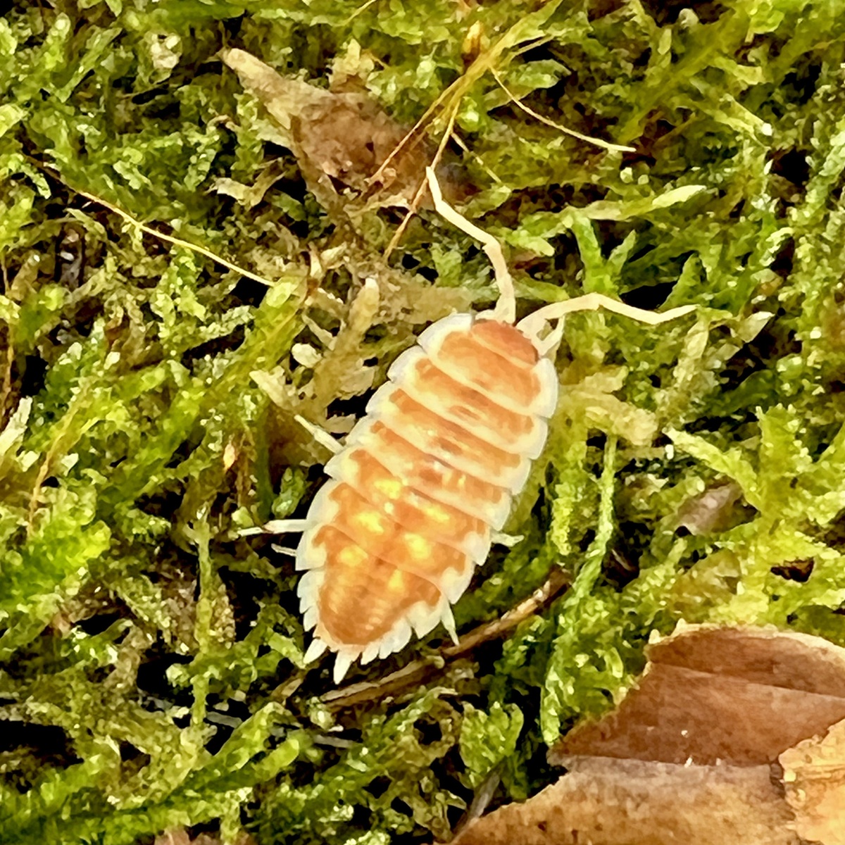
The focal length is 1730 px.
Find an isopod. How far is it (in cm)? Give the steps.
Pixel: (432, 469)
Edge pixels: (310, 659), (551, 304)
Apparent span = √((551 - 310)² + (659 - 304)²) = 429 px
Physical span ≈ 1.4 cm
Depth = focal length × physical span / apparent span = 1730 × 1.4 / 429 = 5.6 cm
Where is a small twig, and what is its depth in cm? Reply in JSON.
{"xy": [448, 651], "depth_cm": 5.6}
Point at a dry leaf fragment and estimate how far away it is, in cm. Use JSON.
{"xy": [337, 134], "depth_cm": 5.6}
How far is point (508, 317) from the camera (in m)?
0.056
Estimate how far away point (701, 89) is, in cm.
5.6
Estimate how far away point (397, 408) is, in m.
0.055
